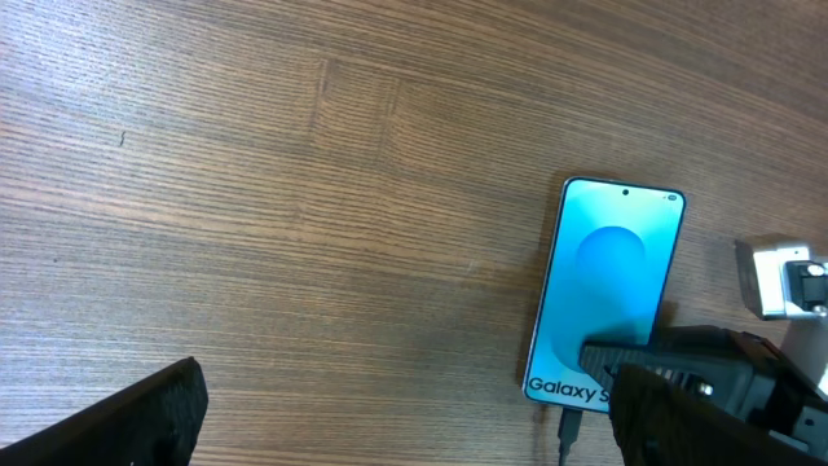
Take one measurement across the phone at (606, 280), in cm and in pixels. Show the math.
Physical size ≈ 13.8 cm
Edge pixels: (580, 409), (626, 184)
Size in the image = sqrt((626 - 580)^2 + (409 - 184)^2) = 230 px
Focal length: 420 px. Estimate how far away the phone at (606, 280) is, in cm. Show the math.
Distance = focal length * physical size / size in the image = 420 * 13.8 / 230 = 25.2 cm
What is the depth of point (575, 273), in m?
0.242
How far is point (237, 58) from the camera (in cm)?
19.7
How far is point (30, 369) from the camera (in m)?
0.206
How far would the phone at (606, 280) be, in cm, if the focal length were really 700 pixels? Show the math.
Distance = focal length * physical size / size in the image = 700 * 13.8 / 230 = 42.0 cm
